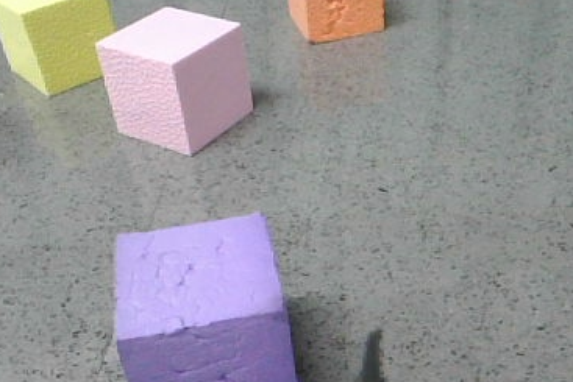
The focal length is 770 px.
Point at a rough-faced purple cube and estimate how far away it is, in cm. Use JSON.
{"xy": [203, 326], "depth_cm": 26.0}
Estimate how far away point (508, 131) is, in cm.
45.7
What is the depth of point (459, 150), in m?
0.44
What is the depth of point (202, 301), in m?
0.27
